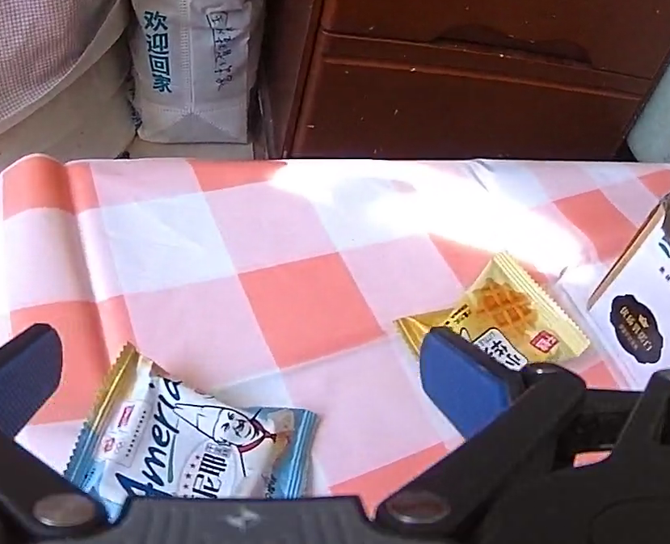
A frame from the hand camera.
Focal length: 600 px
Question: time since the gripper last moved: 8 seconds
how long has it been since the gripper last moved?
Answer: 8 seconds

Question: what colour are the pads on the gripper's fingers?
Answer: they're dark blue.

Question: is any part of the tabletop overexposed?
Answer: yes, a bright patch of light washes out the cloth near the far edge.

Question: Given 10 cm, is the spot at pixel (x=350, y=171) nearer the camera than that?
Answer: no

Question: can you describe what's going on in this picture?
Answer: a gripper with black arms and blue pads is reaching over a table with a checked cloth. two wrapped snacks are lying on it, one mostly blue and white and one yellow, and part of a box shows at the right edge. behind the table there's brown wooden furniture and a white bag with chinese writing on it.

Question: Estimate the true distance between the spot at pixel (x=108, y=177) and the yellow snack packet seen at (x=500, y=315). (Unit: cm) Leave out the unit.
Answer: 21.5

